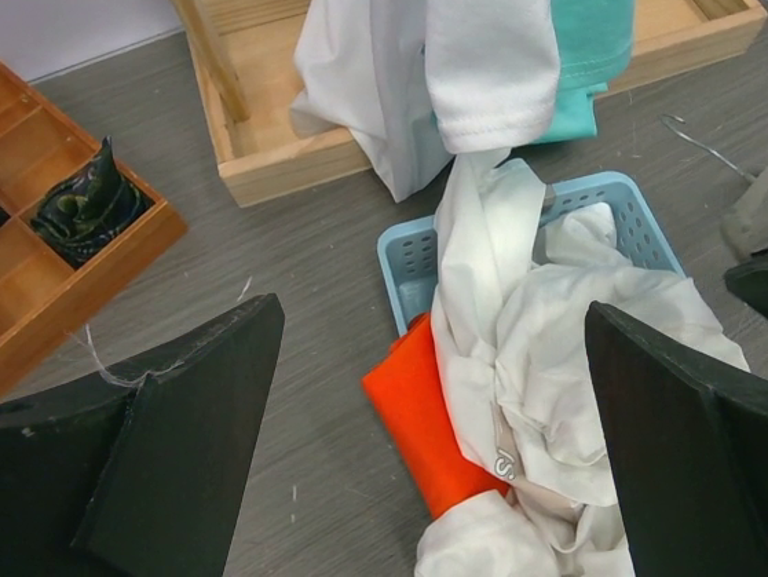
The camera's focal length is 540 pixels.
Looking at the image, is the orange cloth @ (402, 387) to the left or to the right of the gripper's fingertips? Left.
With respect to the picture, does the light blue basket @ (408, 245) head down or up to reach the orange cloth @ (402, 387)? Down.
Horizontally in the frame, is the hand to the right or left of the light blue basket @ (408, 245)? Right.
